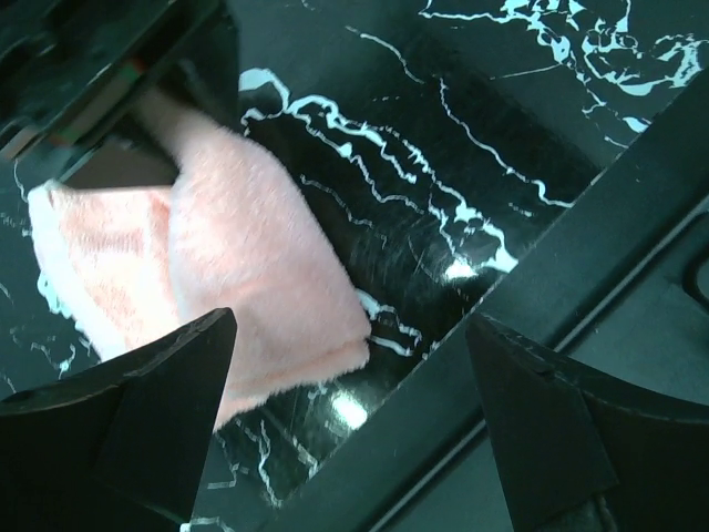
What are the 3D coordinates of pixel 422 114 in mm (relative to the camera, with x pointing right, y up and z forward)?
(33, 78, 217)

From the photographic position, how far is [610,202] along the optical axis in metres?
0.194

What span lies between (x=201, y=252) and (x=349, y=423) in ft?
0.364

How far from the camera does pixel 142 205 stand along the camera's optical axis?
22.0 cm

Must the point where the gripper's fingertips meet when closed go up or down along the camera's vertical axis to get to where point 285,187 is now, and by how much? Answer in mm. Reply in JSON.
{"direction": "up", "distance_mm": 55}

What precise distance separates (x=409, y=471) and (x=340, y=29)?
9.07 inches

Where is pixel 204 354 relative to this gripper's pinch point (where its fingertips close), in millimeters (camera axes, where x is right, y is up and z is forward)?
(-41, -4, -28)

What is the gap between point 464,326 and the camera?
20.6 cm

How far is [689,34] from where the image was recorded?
190 mm

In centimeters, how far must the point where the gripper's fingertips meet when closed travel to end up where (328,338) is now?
4.5

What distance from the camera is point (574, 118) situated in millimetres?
199

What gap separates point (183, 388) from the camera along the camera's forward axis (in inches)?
4.20

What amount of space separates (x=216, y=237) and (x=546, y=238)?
14.7 cm

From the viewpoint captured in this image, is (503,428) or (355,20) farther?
(355,20)

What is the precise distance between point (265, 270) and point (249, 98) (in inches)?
4.68

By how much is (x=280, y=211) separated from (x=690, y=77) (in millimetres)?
190

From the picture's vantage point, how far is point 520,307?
0.201m

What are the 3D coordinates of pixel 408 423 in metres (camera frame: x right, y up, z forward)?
(0.025, -0.075, 0.210)

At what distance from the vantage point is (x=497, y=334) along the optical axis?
0.125m

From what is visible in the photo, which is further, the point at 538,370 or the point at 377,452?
the point at 377,452

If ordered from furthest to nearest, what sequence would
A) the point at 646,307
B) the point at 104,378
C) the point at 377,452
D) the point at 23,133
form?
the point at 377,452
the point at 646,307
the point at 23,133
the point at 104,378

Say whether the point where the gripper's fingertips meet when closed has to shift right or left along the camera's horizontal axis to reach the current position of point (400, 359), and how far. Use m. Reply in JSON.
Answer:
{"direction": "right", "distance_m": 0.024}

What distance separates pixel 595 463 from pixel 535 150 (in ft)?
0.537

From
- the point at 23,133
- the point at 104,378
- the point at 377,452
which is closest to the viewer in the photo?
the point at 104,378

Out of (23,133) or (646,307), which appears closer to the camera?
(23,133)

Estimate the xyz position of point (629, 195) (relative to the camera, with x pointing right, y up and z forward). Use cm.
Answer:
(12.3, 3.4, 19.3)

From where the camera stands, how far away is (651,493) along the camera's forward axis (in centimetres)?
6.1
